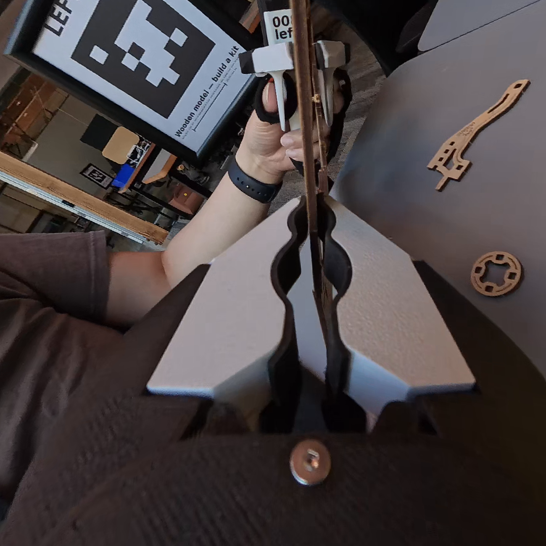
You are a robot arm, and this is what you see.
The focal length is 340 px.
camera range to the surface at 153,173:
1.979 m
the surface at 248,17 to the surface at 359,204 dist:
2.395 m
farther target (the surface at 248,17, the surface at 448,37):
the surface at 248,17
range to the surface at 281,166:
0.348 m
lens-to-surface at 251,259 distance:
0.099 m
